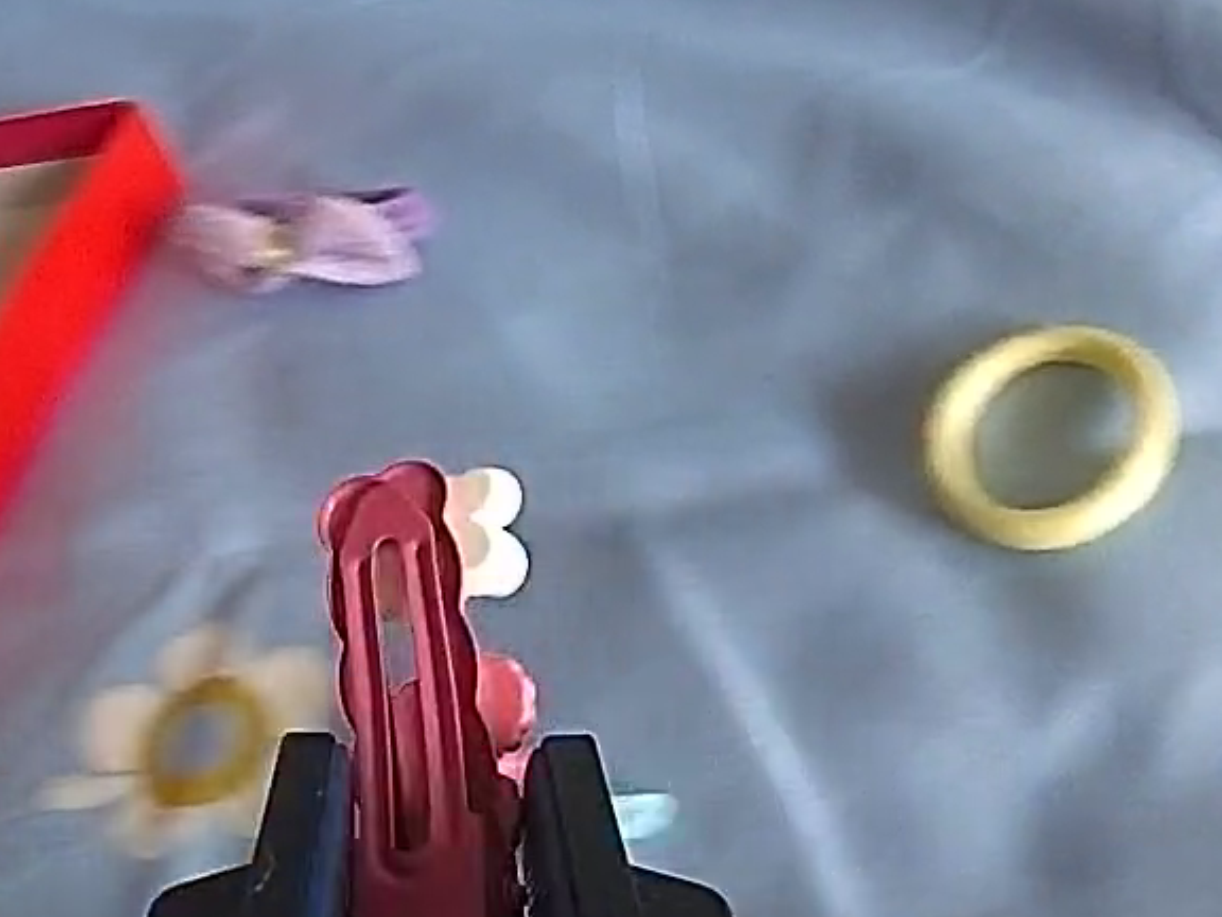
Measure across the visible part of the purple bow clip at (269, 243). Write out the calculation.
Physical span ~ 5.0 cm
Endpoints: (179, 248), (425, 236)
Span in pixels = sqrt((425 - 179)**2 + (248 - 236)**2) = 246 px
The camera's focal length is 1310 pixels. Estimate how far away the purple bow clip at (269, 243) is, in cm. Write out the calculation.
Distance = focal length * physical span / span in pixels = 1310 * 5.0 / 246 = 26.6 cm
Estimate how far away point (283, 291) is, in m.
0.269
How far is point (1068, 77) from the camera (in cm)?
21.5
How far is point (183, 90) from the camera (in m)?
0.321
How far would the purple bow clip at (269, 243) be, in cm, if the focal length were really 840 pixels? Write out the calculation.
Distance = focal length * physical span / span in pixels = 840 * 5.0 / 246 = 17.1 cm
